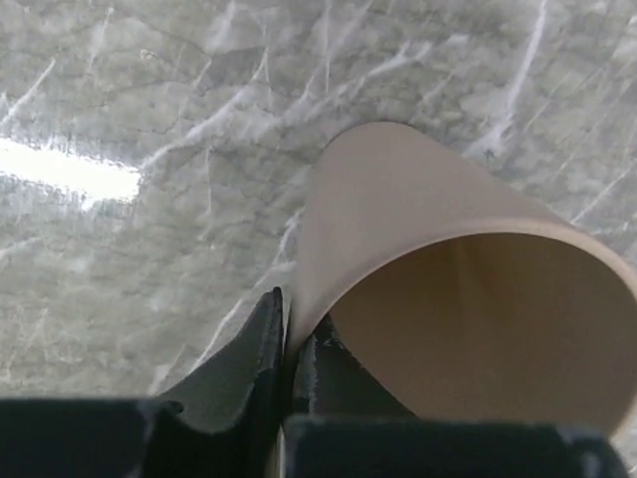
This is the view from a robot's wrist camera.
The distance between the lens and the spot at x=307, y=149 is 22.8 cm.
As the crow flies, the spot at x=125, y=93 to the spot at x=128, y=411 is 19.4 cm.
The spot at x=18, y=138 is at a depth of 20.7 cm.
The z-distance from the camera to the spot at x=138, y=225 is 22.9 cm.
The distance between the lens and the spot at x=128, y=411 is 3.5 cm.
In terms of distance to the camera, between the spot at x=72, y=475 and the spot at x=2, y=208 the larger belongs to the spot at x=2, y=208.
Going straight from the spot at x=2, y=208 to the spot at x=18, y=138 covers 3.0 cm.
The distance from the camera to the spot at x=125, y=93 is 20.7 cm.
